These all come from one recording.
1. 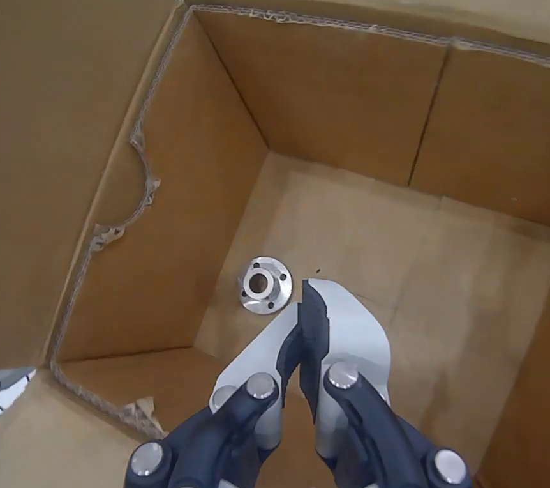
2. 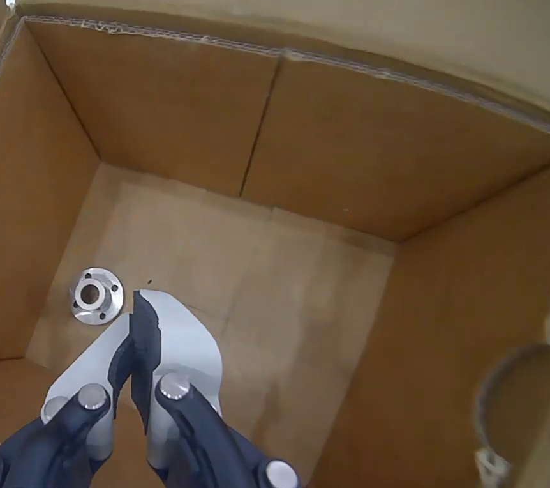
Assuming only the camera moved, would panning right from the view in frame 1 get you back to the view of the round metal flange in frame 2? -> Yes
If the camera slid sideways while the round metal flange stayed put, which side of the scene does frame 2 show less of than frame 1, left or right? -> Left
